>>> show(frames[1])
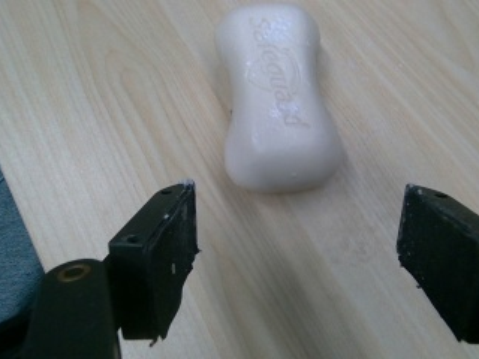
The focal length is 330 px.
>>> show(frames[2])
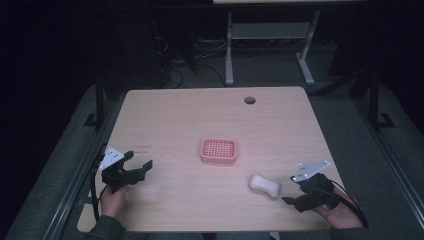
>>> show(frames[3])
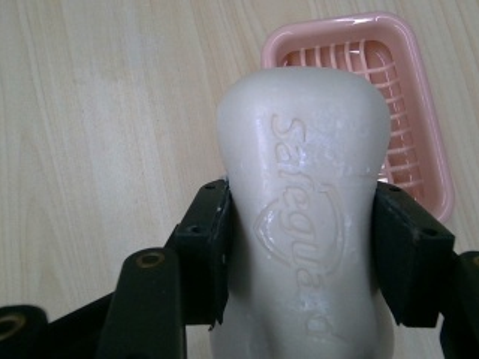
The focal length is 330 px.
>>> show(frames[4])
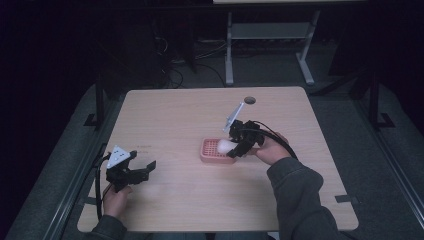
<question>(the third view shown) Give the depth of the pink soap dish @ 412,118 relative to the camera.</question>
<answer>I'd estimate 0.167 metres.</answer>
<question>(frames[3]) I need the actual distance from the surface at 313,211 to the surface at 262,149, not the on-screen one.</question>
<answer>~0.018 metres</answer>
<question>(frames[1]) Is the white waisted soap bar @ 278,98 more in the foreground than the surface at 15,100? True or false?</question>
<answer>true</answer>
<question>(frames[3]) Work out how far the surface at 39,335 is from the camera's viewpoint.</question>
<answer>Depth: 0.056 metres.</answer>
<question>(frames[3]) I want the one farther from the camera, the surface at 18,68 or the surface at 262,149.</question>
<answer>The surface at 18,68 is further away.</answer>
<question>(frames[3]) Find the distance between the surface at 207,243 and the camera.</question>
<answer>I'd say 0.066 metres.</answer>
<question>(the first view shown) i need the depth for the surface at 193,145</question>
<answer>It's roughly 0.164 metres from the lens.</answer>
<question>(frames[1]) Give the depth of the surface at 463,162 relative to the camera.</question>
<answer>The surface at 463,162 sits about 0.158 metres away.</answer>
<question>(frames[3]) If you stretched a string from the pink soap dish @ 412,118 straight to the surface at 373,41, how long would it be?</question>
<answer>It comes to 0.050 metres.</answer>
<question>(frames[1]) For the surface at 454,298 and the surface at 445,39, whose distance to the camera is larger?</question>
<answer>My answer is the surface at 445,39.</answer>
